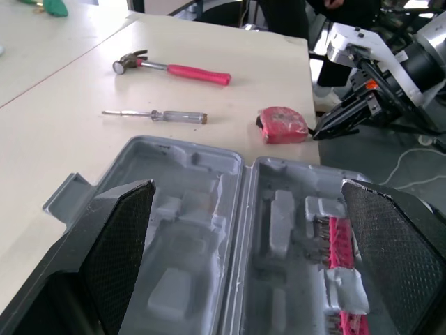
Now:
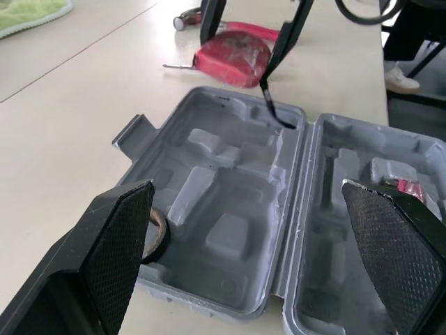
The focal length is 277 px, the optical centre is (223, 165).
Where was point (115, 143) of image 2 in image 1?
[46, 208]
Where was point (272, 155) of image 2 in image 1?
[214, 202]
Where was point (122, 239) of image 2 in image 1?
on the gripper
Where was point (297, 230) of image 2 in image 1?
[238, 283]
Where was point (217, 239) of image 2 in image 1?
[159, 300]
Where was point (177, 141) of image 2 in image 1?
hidden
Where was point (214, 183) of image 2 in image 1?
[156, 238]
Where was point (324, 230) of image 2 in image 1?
[264, 276]
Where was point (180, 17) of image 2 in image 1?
[119, 62]
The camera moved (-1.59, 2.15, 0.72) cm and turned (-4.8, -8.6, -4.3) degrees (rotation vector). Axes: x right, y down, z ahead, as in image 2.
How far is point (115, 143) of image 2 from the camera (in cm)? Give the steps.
In image 1: (46, 208)
Lens distortion: small
Without the rotation = (46, 208) rotated by (4.8, 8.6, 4.3) degrees = (99, 171)
Disparity in y = 171 - 143 = 28 px
Pixels from centre = 171 - 165 = 6 px
Depth = (focal length * move down - pixels from centre * move ahead) / disparity = (277 * 2.15 - 6 * 0.72) / 28 = (595.55 - 4.32) / 28 = 591.23 / 28 = 21.1 cm
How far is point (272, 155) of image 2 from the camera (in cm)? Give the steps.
In image 1: (214, 202)
Lens distortion: small
Without the rotation = (214, 202) rotated by (4.8, 8.6, 4.3) degrees = (254, 179)
Disparity in y = 179 - 155 = 24 px
Pixels from centre = 179 - 165 = 14 px
Depth = (focal length * move down - pixels from centre * move ahead) / disparity = (277 * 2.15 - 14 * 0.72) / 24 = (595.55 - 10.08) / 24 = 585.47 / 24 = 24.4 cm
